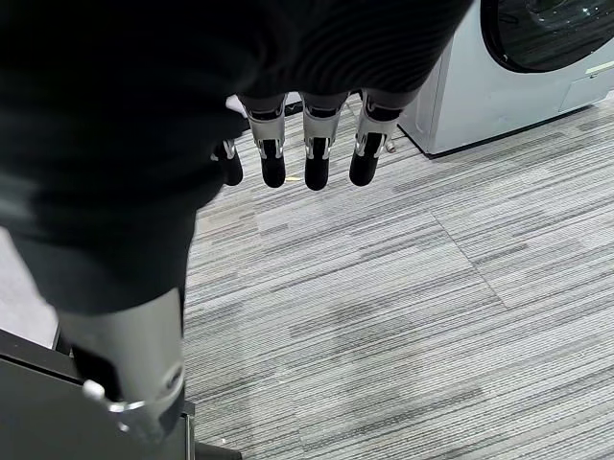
The spot at pixel x=308, y=310 is at a depth of 69.8 cm.
Seen from the camera, the spot at pixel x=395, y=337 lies at a depth of 62.0 cm.
In terms of distance to the camera, between the spot at pixel x=509, y=307 and the spot at pixel x=431, y=199 the larger belongs to the spot at pixel x=431, y=199.
Between the spot at pixel x=291, y=274 and the spot at pixel x=469, y=318, the greater distance from the camera belongs to the spot at pixel x=291, y=274.
Along the camera's viewing axis, the spot at pixel x=530, y=56 is 68.6 cm out.
Straight-line distance, the spot at pixel x=530, y=56 to the spot at pixel x=431, y=199: 38.0 cm.
A string stretched from the spot at pixel x=291, y=274 to the spot at pixel x=395, y=337 would measure 28.4 cm.
